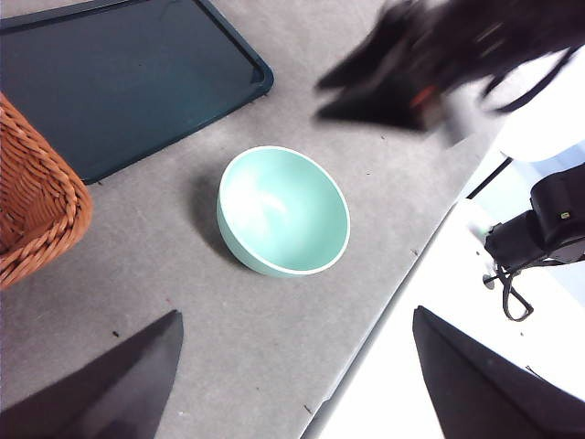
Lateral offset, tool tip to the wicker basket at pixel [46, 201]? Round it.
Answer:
6 in to the left
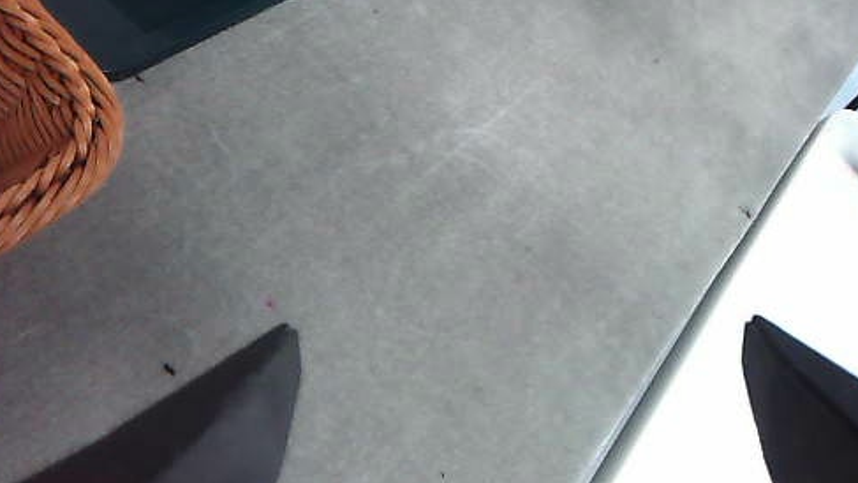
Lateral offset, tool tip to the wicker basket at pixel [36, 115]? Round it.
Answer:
6 in to the left
